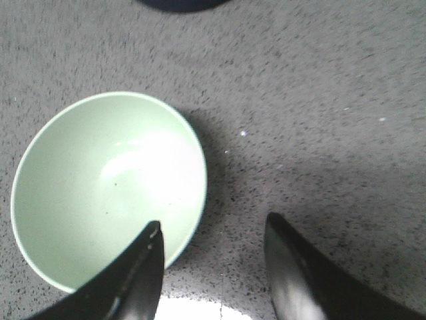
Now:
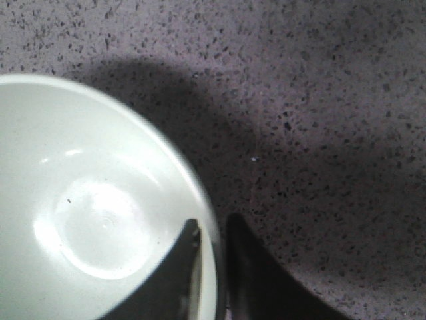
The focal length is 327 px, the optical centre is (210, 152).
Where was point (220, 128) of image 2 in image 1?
[206, 136]
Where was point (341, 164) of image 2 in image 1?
[273, 150]
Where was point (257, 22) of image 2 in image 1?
[223, 83]
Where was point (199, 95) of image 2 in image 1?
[194, 120]
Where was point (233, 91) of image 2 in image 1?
[213, 116]
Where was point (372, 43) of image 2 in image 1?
[282, 89]
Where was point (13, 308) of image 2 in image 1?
[73, 246]
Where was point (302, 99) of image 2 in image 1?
[249, 118]
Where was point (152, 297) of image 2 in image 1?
on the gripper
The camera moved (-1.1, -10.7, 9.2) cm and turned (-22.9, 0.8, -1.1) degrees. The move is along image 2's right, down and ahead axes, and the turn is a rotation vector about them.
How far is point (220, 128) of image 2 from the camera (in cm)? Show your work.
Match in image 1: (206, 136)
Lens distortion: small
Corrected for the turn = (206, 136) rotated by (22.9, -0.8, 1.1) degrees = (202, -6)
Parallax in y = -6 - 128 = -134 px
Pixels from centre = -6 - 152 = -158 px
Depth = (focal length · move down - pixels from centre · move ahead) / parallax = (327 · (-10.7) - (-158) · 9.2) / (-134) = (-3498.9 - (-1453.6)) / (-134) = -2045.3 / (-134) = 15.3 cm
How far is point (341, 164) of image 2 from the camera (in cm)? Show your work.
Match in image 1: (273, 150)
Lens distortion: small
Corrected for the turn = (273, 150) rotated by (22.9, -0.8, 1.1) degrees = (275, 13)
Parallax in y = 13 - 164 = -151 px
Pixels from centre = 13 - 152 = -139 px
Depth = (focal length · move down - pixels from centre · move ahead) / parallax = (327 · (-10.7) - (-139) · 9.2) / (-151) = (-3498.9 - (-1278.8)) / (-151) = -2220.1 / (-151) = 14.7 cm
